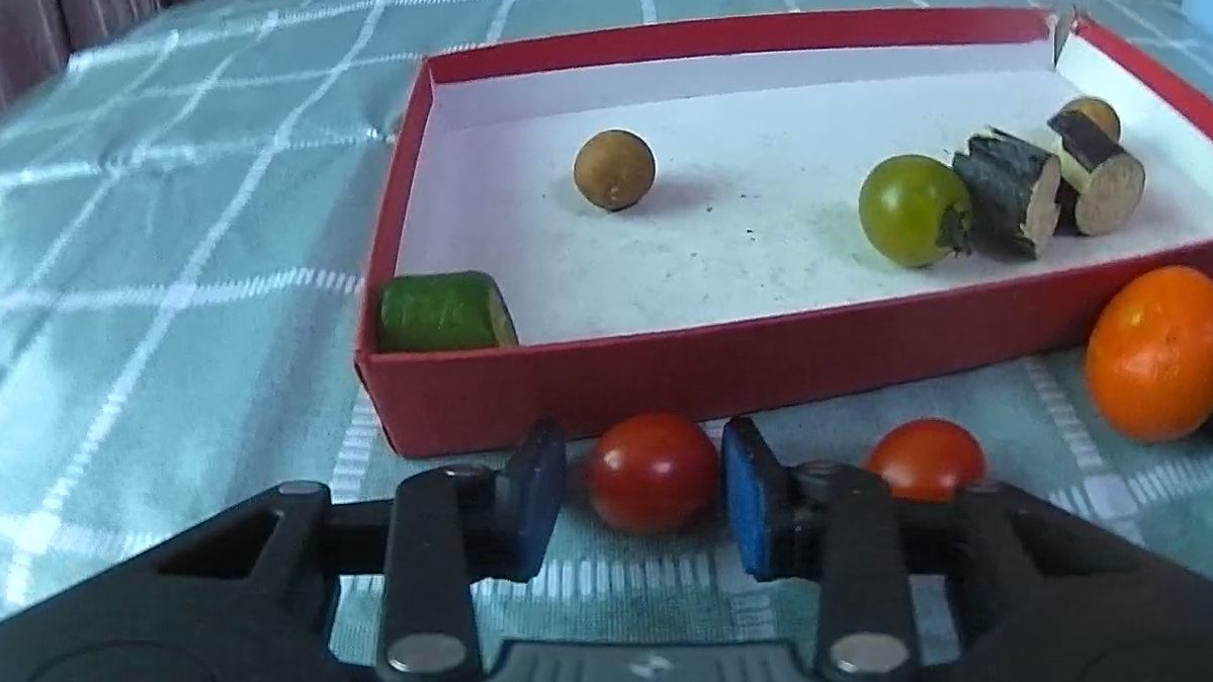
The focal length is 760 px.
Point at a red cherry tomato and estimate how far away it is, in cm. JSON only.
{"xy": [654, 472], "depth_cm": 13.9}
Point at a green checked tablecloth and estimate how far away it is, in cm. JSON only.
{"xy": [166, 181], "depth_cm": 29.3}
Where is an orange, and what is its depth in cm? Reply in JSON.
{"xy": [1164, 351], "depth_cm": 14.1}
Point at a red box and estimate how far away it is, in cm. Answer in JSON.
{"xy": [874, 348], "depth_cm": 17.3}
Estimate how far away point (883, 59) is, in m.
0.332
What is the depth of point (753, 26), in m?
0.318
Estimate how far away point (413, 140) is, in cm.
25.1
